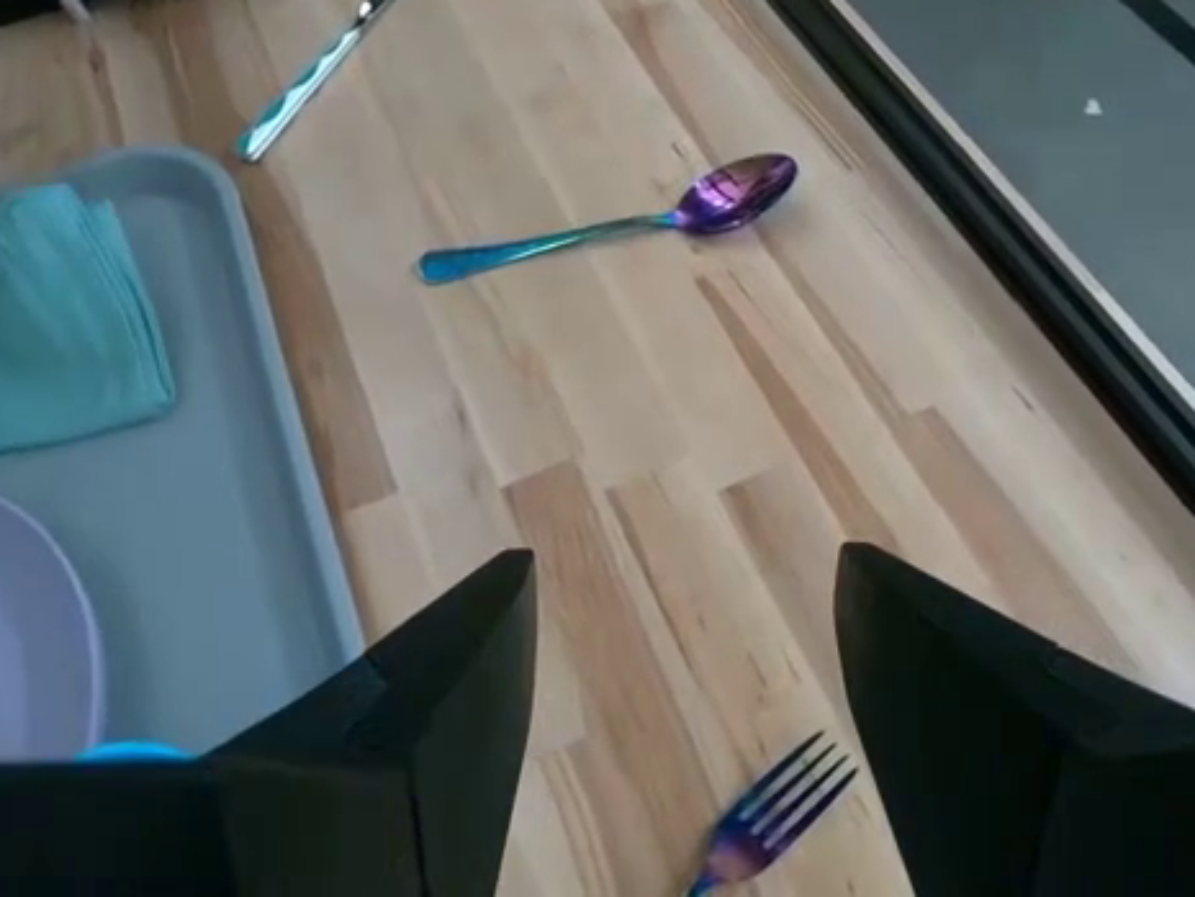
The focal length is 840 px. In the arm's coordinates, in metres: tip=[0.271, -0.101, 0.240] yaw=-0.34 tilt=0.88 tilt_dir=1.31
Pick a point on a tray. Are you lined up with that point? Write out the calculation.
Tray: at (181, 507)
Where the gripper would land if lowered straight down: (691, 801)
Gap right in the picture ~ -0.234 m
Gap up in the picture ~ 0.128 m
Picture right, in the arm's axes = (cos(yaw), sin(yaw)) = (cos(-0.34), sin(-0.34)) = (0.943, -0.333)
Picture up, in the arm's axes = (-sin(yaw), cos(yaw)) = (0.333, 0.943)
Move = gap right * picture right + gap up * picture up = -0.234 * (0.943, -0.333) + 0.128 * (0.333, 0.943) = (-0.178, 0.199) m
Goal = tip + move = (0.271, -0.101) + (-0.178, 0.199) = (0.093, 0.098) m
Length of the move = sqrt((-0.178)**2 + 0.199**2) = 0.267 m
Lined up (within 0.02 m)? 0.267 >= 0.02, so no
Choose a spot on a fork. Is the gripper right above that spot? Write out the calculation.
Fork: at (774, 810)
Where the gripper would land if lowered straight down: (691, 801)
Gap right in the picture ~ 0.033 m
Gap up in the picture ~ -0.003 m
Picture right, in the arm's axes = (cos(yaw), sin(yaw)) = (cos(-0.34), sin(-0.34)) = (0.943, -0.333)
Picture up, in the arm's axes = (-sin(yaw), cos(yaw)) = (0.333, 0.943)
Move = gap right * picture right + gap up * picture up = 0.033 * (0.943, -0.333) + (-0.003) * (0.333, 0.943) = (0.030, -0.014) m
Goal = tip + move = (0.271, -0.101) + (0.030, -0.014) = (0.301, -0.115) m
Length of the move = sqrt(0.030**2 + (-0.014)**2) = 0.033 m
Lined up (within 0.02 m)? 0.033 >= 0.02, so no
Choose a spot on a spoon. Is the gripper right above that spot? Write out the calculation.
Spoon: at (728, 199)
Where the gripper would land if lowered straight down: (691, 801)
Gap right in the picture ~ 0.033 m
Gap up in the picture ~ 0.285 m
Picture right, in the arm's axes = (cos(yaw), sin(yaw)) = (cos(-0.34), sin(-0.34)) = (0.943, -0.333)
Picture up, in the arm's axes = (-sin(yaw), cos(yaw)) = (0.333, 0.943)
Move = gap right * picture right + gap up * picture up = 0.033 * (0.943, -0.333) + 0.285 * (0.333, 0.943) = (0.126, 0.258) m
Goal = tip + move = (0.271, -0.101) + (0.126, 0.258) = (0.397, 0.157) m
Length of the move = sqrt(0.126**2 + 0.258**2) = 0.287 m
Lined up (within 0.02 m)? 0.287 >= 0.02, so no
